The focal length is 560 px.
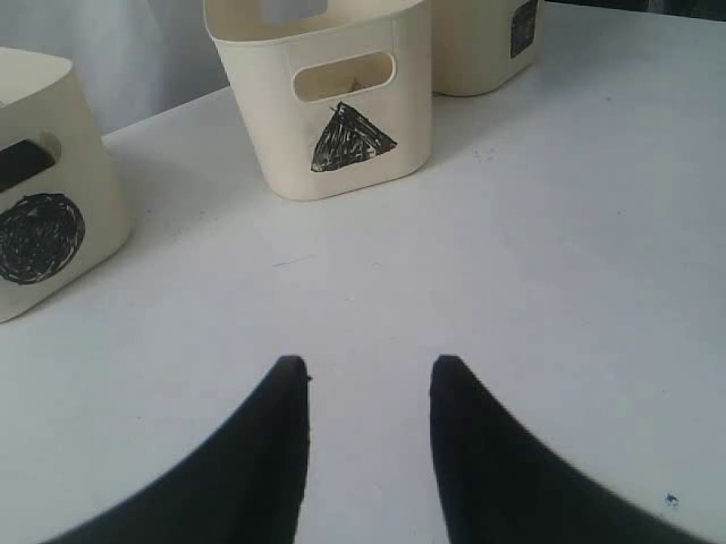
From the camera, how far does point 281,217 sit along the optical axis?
1.582 feet

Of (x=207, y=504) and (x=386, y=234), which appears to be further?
(x=386, y=234)

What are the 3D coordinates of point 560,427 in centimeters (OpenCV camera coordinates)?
(9.8, 8.9, 27.5)

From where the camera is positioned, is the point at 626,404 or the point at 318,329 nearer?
the point at 626,404

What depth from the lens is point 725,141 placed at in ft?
1.53

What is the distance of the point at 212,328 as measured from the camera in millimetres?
378

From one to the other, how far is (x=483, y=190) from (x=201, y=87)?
49.8 centimetres

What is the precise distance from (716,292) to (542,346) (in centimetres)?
11.0

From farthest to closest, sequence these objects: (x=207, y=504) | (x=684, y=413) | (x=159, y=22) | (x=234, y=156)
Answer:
(x=159, y=22), (x=234, y=156), (x=684, y=413), (x=207, y=504)

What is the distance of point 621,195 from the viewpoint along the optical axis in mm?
427

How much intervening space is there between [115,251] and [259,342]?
0.19 metres

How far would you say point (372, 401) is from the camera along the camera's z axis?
1.008 ft

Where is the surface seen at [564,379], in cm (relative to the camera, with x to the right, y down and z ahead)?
(10.8, 7.1, 29.9)

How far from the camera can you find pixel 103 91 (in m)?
0.74

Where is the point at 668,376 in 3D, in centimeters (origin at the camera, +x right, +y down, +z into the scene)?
(15.9, 6.7, 29.1)

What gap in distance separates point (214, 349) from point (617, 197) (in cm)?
31.3

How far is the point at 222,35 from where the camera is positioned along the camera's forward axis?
47.5cm

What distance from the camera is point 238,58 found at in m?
0.41

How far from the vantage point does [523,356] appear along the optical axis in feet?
1.04

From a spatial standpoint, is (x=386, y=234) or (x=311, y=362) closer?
(x=311, y=362)

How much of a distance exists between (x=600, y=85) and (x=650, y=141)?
14.0 cm

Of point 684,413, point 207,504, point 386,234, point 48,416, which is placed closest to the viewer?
point 207,504

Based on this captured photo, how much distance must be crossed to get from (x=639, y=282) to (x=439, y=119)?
12.07 inches
